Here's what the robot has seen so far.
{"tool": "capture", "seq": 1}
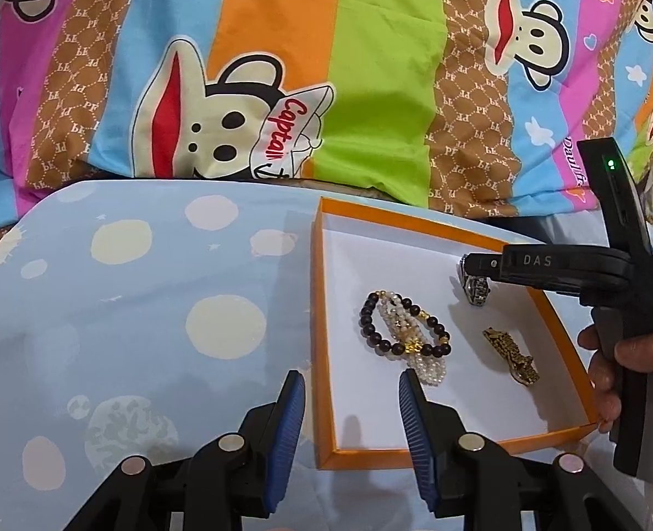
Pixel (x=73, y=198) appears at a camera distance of 252 millimeters.
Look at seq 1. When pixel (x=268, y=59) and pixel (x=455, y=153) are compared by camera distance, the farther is pixel (x=455, y=153).
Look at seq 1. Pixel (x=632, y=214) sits 130 millimeters from the camera.
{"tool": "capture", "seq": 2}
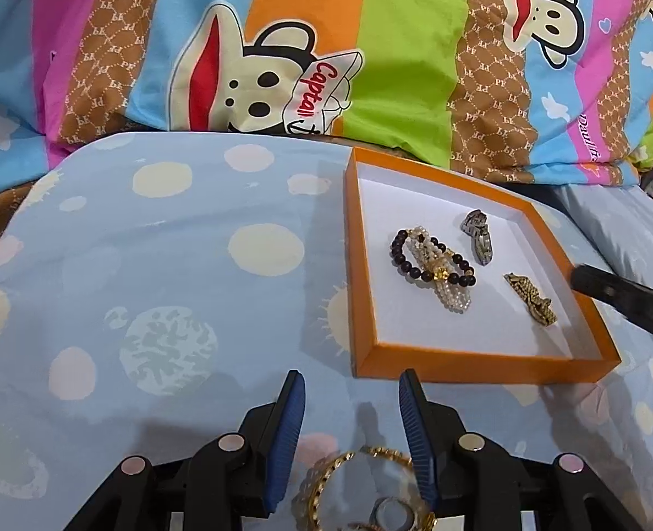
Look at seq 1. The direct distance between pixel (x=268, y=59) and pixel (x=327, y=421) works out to 340 millimeters.
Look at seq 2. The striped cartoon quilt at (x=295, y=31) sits 315 millimeters from the camera.
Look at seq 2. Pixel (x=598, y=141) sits 469 millimeters from the camera.
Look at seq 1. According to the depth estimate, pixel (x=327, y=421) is 143 millimeters from the camera.
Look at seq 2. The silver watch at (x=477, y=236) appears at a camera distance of 275 millimeters.
